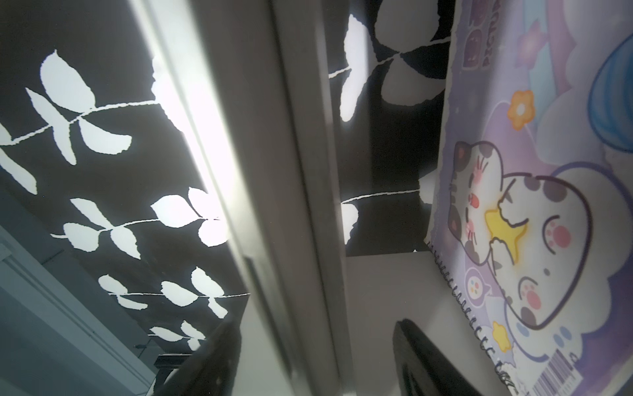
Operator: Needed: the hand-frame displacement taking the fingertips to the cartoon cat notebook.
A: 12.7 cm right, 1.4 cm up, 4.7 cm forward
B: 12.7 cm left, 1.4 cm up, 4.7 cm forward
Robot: A
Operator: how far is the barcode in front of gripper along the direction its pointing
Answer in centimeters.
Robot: 0.6 cm
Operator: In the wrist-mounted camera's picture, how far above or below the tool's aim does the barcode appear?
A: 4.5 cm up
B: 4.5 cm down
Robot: B
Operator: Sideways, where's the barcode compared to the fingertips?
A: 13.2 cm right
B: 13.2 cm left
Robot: A
